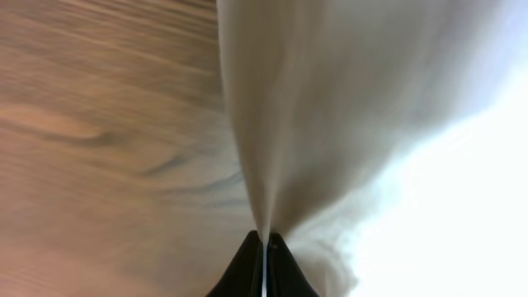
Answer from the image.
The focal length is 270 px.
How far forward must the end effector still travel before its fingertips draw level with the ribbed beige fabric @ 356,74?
32 mm

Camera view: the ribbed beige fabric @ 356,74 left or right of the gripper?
Right

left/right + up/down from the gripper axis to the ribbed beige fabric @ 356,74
Right 35 mm, up 53 mm

